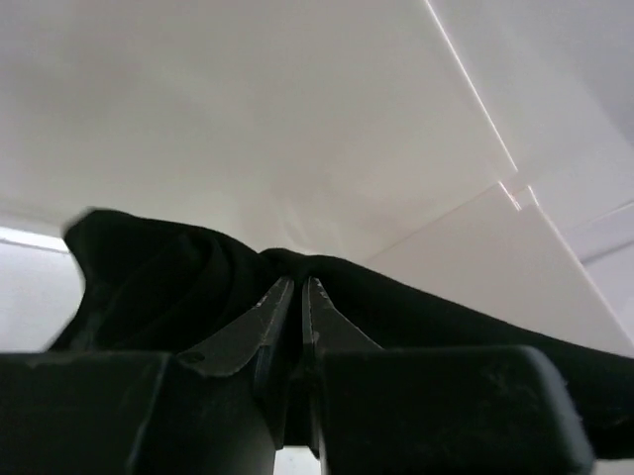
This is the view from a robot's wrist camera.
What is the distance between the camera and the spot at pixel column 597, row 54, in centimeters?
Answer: 53.8 cm
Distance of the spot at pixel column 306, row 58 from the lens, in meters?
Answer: 0.408 m
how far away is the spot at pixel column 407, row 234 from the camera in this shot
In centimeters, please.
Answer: 89.5 cm
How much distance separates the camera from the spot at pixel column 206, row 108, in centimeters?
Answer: 42.6 cm
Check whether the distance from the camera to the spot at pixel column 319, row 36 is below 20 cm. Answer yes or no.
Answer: no
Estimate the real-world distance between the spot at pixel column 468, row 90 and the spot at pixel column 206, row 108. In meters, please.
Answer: 0.352 m
